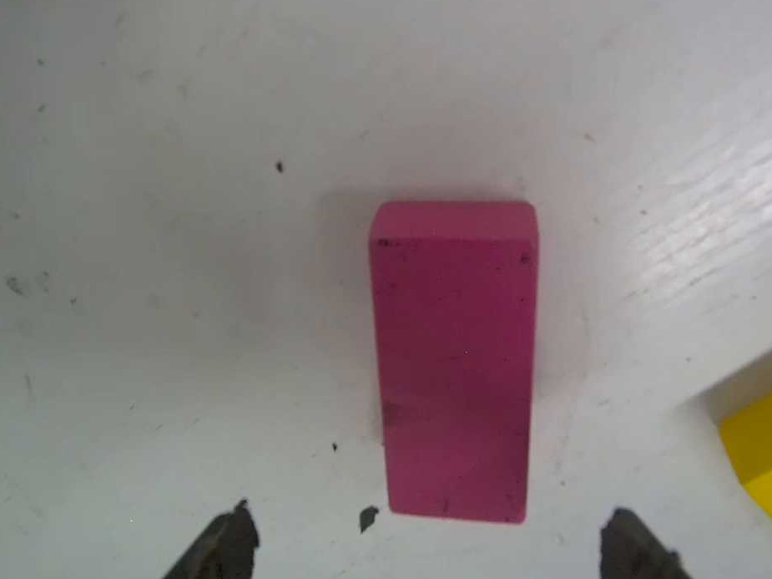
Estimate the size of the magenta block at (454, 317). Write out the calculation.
True size ≈ 6.2 cm
Edge pixels: (454, 201), (454, 519)
Size in pixels = 519 − 201 = 318 px
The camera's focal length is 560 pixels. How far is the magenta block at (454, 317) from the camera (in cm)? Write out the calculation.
Depth = focal length × true size / size in pixels = 560 × 6.2 / 318 = 10.9 cm
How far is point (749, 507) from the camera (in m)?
0.125
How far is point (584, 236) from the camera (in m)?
0.104
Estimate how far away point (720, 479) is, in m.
0.123
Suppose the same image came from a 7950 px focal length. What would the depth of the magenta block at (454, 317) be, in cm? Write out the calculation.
Depth = focal length × true size / size in pixels = 7950 × 6.2 / 318 = 155.0 cm
